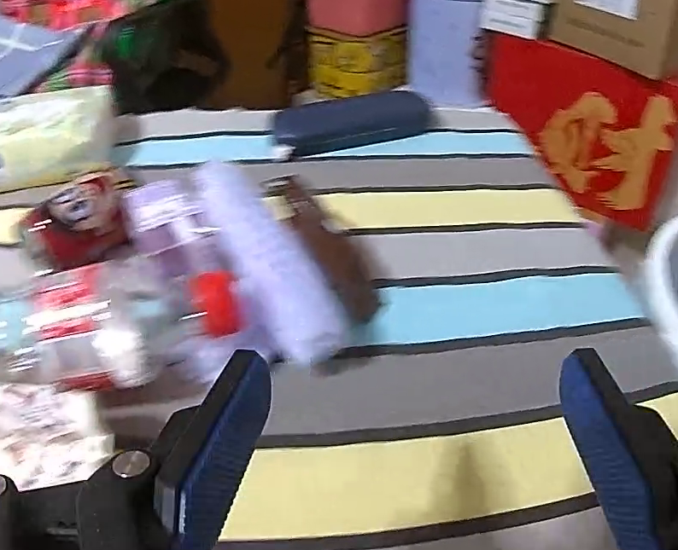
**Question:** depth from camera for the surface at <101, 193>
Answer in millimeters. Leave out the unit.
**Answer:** 299

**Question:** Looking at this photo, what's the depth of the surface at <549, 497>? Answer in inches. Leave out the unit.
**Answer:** 7.7

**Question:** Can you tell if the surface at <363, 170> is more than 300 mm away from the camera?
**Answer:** Yes.

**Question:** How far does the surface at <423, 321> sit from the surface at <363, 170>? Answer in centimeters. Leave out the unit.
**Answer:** 16.3

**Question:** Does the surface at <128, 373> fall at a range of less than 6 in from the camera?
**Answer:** No.

